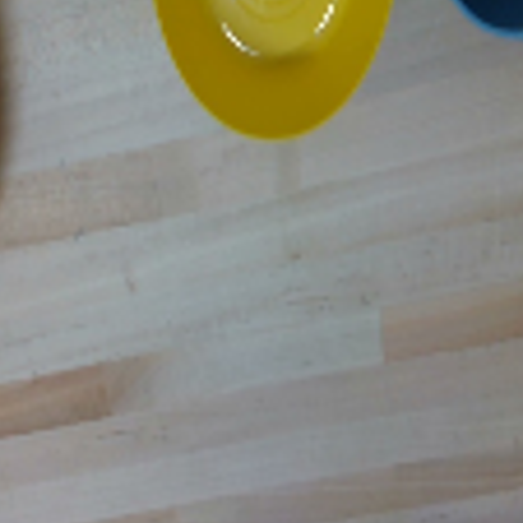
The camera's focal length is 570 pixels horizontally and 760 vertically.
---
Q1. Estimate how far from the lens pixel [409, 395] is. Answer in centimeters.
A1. ~40.7 cm

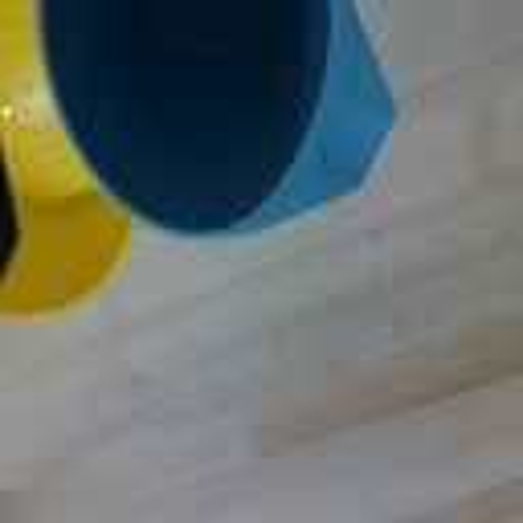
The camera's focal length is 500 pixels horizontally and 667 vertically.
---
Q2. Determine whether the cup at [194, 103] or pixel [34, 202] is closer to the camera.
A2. The cup at [194, 103]

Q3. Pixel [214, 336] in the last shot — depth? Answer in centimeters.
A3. ~29.5 cm

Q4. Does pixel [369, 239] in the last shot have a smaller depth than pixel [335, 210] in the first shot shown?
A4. Yes

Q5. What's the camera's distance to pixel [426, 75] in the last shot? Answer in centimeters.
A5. ~23.9 cm

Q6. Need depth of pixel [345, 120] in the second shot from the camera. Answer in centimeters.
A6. ~14.9 cm

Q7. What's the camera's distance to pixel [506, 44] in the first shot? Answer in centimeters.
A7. ~32.4 cm

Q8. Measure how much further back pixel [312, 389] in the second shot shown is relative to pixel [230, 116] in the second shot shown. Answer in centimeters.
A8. ~11.6 cm

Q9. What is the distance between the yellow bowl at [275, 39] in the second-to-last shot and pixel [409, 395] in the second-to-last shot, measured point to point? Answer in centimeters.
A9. ~21.1 cm

